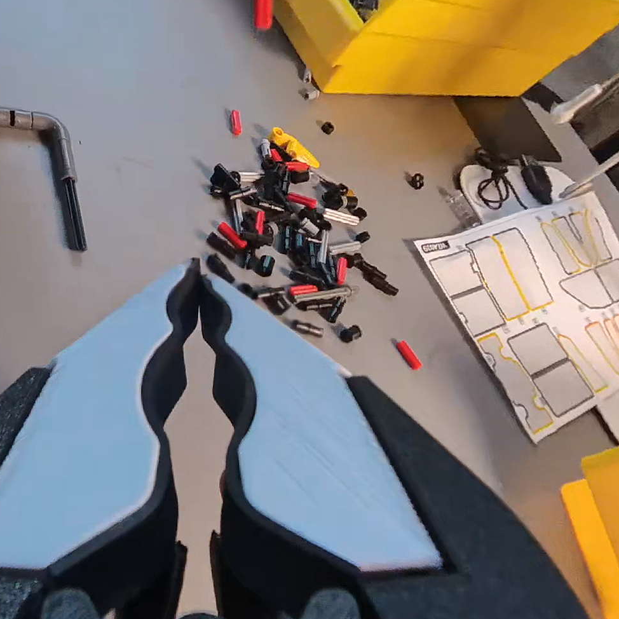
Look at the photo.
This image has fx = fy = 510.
what's the gap in depth from the point at (391, 462) to the point at (519, 159)
Tell me briefly. by 38.7 cm
As seen in the photo, which lies farther from the camera: the point at (445, 107) or the point at (81, 135)? Tell me briefly. the point at (445, 107)
Compute the norm of the vector from the point at (349, 25) to the point at (570, 457). Tell me briefly. About 27.2 cm, straight-line.
Taking depth into account, what's the distance between the point at (445, 107) and the point at (391, 462)? Tell me briefly. Around 42.3 cm, point to point.
